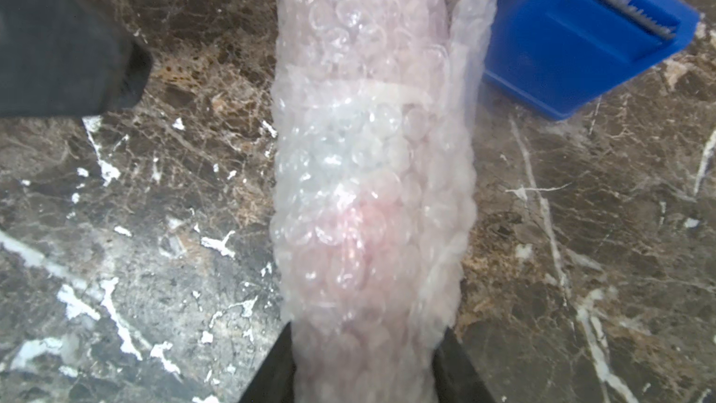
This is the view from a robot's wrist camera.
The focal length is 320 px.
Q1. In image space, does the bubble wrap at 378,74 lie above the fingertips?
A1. Yes.

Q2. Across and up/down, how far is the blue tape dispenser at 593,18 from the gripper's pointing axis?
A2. Right: 7.1 cm, then up: 8.0 cm.

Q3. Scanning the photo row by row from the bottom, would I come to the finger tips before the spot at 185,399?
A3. No.

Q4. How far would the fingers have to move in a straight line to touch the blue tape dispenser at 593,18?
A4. 11.7 cm.

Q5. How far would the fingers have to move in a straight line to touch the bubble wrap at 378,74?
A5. 7.3 cm.

